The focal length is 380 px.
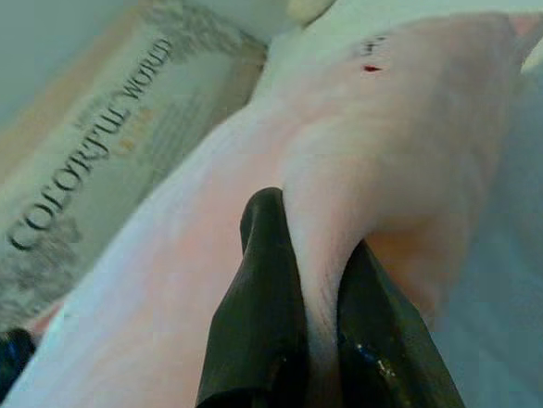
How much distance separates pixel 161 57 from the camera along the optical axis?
1.078 metres

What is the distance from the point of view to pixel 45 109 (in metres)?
0.895

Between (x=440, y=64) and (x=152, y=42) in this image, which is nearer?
(x=440, y=64)

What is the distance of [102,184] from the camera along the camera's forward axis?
0.825 metres

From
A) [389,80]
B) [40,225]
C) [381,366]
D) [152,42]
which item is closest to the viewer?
[381,366]

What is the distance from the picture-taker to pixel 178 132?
0.953 m

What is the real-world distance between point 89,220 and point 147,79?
0.445 metres

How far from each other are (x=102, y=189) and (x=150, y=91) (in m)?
0.325

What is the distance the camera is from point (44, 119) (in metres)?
0.881

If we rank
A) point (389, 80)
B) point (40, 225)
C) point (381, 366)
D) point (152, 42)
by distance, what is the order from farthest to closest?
point (152, 42) → point (40, 225) → point (389, 80) → point (381, 366)

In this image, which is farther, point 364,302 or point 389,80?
point 389,80

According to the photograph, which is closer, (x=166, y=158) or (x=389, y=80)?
(x=389, y=80)

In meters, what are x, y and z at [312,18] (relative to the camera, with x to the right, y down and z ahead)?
(0.103, -0.466, 0.933)

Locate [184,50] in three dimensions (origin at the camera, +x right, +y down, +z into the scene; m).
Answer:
(-0.262, -0.463, 1.125)

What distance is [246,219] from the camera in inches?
3.27

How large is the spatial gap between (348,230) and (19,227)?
0.836 metres

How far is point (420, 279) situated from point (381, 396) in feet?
0.175

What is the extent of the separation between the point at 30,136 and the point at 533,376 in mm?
976

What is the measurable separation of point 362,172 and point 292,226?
0.068ft

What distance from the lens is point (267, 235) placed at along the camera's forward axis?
0.239 ft

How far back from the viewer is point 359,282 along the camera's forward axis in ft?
0.214

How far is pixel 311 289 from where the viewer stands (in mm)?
63

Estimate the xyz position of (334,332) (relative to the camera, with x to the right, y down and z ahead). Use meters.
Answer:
(0.010, 0.021, 0.062)
